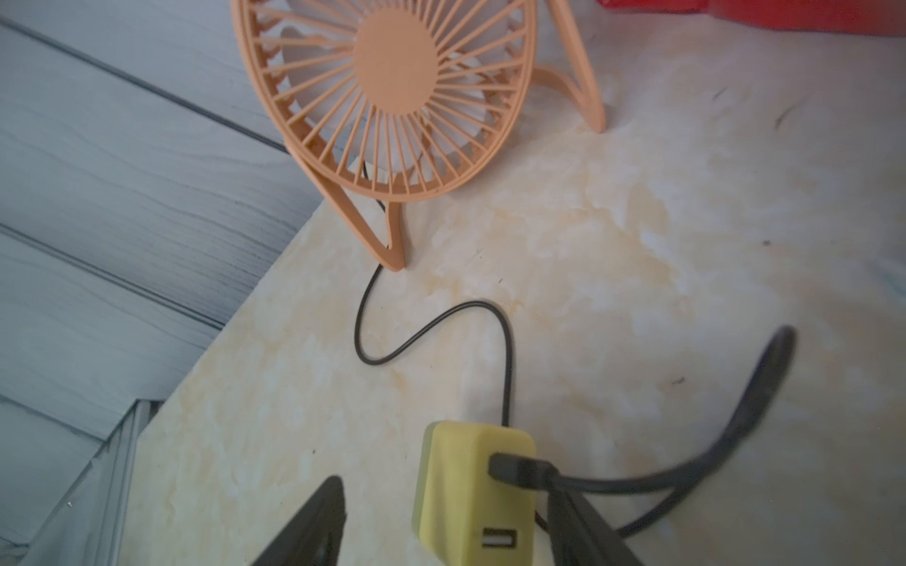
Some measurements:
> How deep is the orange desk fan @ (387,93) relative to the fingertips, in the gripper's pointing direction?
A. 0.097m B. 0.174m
A
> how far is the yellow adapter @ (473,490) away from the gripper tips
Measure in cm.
1.2cm
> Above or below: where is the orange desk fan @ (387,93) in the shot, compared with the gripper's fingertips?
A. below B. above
B
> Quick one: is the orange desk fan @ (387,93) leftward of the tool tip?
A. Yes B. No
A
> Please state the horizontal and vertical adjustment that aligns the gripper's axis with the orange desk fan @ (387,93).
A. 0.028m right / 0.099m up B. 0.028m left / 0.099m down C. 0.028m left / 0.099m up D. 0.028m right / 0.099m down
C
